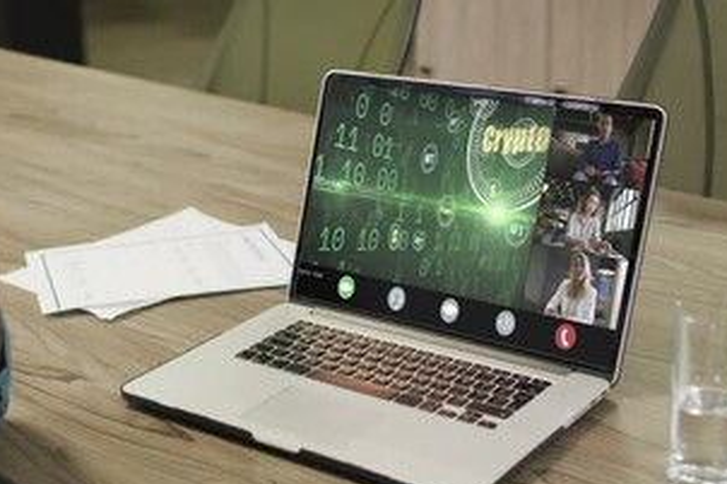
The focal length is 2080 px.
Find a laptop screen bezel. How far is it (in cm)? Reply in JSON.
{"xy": [482, 307], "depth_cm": 180.8}
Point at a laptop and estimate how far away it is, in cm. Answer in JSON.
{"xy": [436, 285], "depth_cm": 183.7}
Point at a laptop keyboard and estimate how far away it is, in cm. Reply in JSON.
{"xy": [398, 374], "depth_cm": 177.9}
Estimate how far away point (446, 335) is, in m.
1.83
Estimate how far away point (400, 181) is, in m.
1.86
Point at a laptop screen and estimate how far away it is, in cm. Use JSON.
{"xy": [480, 213], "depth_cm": 180.8}
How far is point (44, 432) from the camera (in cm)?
177.6
